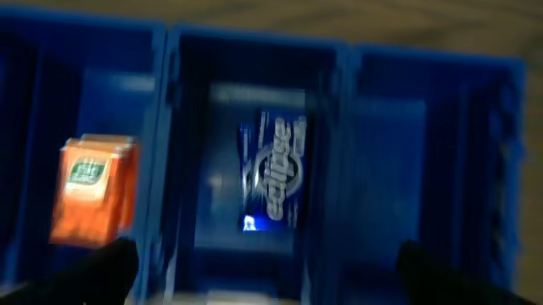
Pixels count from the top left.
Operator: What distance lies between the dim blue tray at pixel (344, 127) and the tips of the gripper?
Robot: 0.077 m.
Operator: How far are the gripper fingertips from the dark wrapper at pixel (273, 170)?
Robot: 0.078 m.
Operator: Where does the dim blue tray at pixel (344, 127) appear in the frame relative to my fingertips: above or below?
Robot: Above.
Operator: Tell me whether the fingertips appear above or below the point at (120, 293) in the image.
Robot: Above.
